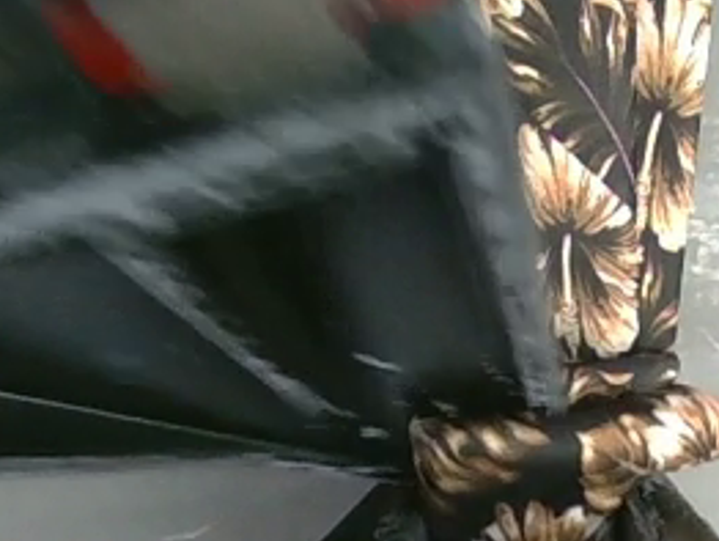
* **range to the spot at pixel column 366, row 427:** 11.8 centimetres
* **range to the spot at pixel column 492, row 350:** 10.9 centimetres
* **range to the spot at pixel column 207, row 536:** 15.7 centimetres
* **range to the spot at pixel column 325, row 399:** 11.1 centimetres
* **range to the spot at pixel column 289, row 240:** 9.3 centimetres
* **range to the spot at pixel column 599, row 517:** 12.3 centimetres
